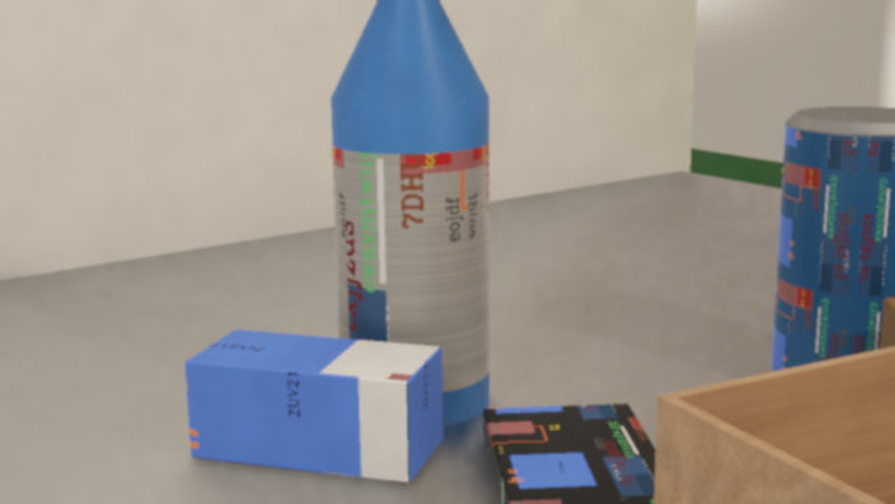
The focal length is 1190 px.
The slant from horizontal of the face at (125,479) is 0 degrees.
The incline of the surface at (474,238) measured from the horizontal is 90 degrees.
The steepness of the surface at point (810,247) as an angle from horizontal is 90 degrees.
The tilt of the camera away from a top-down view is 76 degrees.
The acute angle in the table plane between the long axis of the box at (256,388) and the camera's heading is 73 degrees.
